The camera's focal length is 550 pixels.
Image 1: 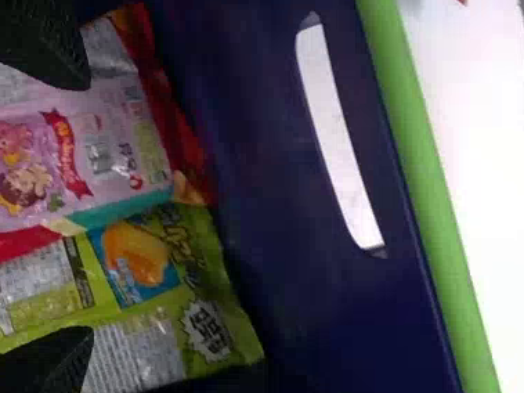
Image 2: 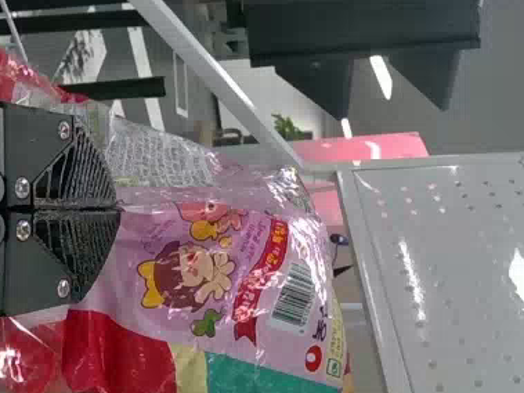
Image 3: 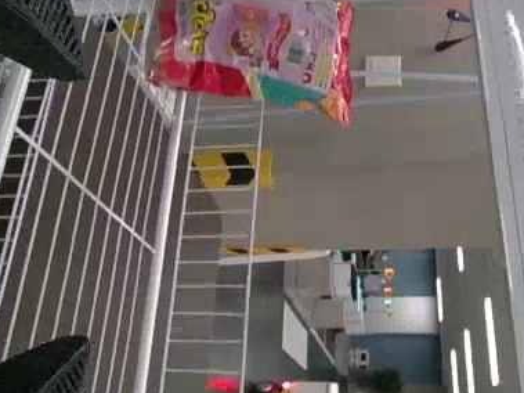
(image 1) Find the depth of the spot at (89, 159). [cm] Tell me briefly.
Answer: Roughly 39.7 cm from the viewpoint.
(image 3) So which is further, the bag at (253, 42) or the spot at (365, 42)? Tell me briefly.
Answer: The spot at (365, 42), I'd say.
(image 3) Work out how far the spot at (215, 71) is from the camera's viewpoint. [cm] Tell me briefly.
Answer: 57.4 cm from the camera.
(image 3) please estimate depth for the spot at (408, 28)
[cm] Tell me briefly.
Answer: It's 188.7 cm away.
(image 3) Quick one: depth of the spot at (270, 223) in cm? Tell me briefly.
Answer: Somewhere near 217.8 cm.
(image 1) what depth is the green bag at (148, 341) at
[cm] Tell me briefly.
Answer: The green bag at (148, 341) sits about 42.0 cm away.
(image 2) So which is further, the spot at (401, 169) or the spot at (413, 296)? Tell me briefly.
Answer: The farther one is the spot at (401, 169).
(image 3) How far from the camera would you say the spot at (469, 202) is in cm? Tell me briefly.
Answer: Estimated at 188.1 cm.
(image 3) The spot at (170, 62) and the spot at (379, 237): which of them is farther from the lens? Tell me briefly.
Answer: The spot at (379, 237) is further away.
